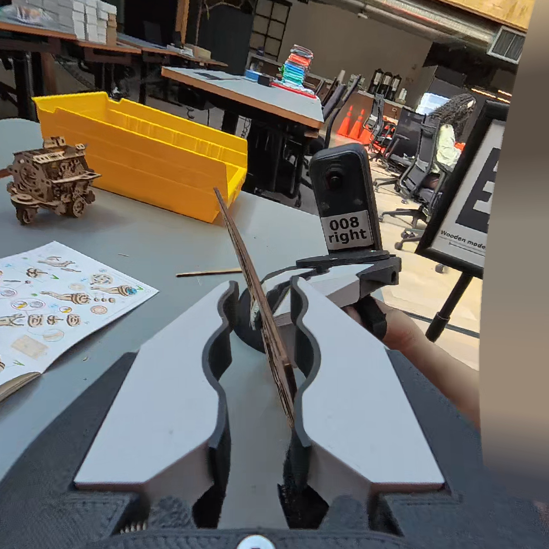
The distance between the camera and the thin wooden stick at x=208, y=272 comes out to 17.7 in.
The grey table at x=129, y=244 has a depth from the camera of 17.9 in.
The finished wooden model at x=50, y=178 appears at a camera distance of 16.7 in.
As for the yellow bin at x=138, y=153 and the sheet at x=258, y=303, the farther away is the yellow bin.
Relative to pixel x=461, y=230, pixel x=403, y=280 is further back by 70.2 in.
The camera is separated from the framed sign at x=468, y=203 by 29.6 in.
